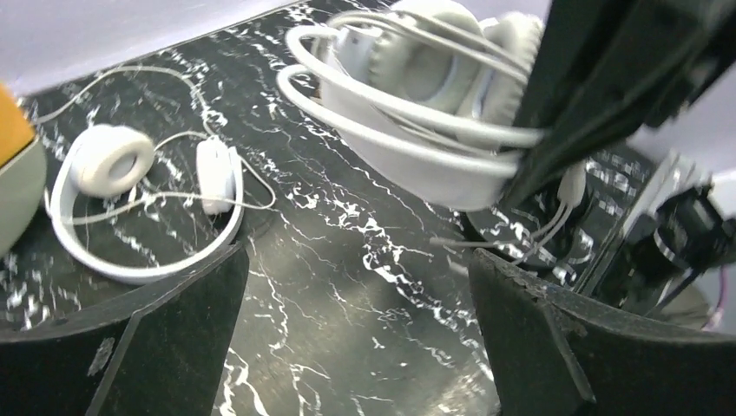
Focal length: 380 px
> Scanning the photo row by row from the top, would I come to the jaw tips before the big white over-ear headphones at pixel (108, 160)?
No.
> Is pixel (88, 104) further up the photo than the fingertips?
Yes.
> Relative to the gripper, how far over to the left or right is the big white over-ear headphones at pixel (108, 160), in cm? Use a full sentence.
To be in line with the big white over-ear headphones at pixel (108, 160), the fingertips should slide 27.6 centimetres to the left.
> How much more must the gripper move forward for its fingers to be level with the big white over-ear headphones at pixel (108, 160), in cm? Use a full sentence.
Moving straight along its axis, the tool tip reaches the level of the big white over-ear headphones at pixel (108, 160) after 22.3 centimetres.
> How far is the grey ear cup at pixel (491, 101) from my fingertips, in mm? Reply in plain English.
Straight-line range from the fingertips to the grey ear cup at pixel (491, 101): 113 millimetres.
